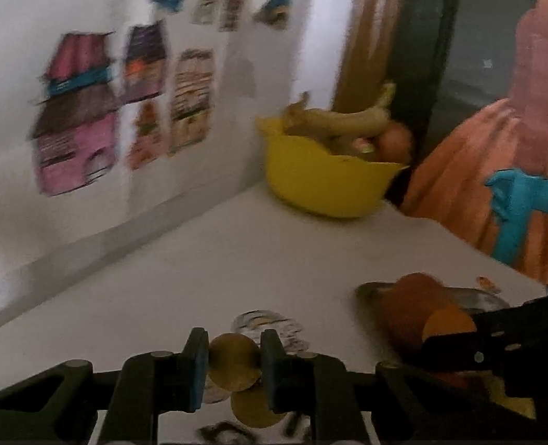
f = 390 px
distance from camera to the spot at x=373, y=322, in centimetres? 32.0 centimetres, roughly.
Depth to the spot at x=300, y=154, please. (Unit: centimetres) The depth is 46.8 centimetres.
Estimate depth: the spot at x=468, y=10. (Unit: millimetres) The camera is 666 millimetres from the spot at x=468, y=10.
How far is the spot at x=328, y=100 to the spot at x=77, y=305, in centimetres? 52.1 centimetres
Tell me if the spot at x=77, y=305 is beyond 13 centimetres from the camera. yes
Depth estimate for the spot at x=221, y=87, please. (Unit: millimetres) Estimated at 408 millimetres.
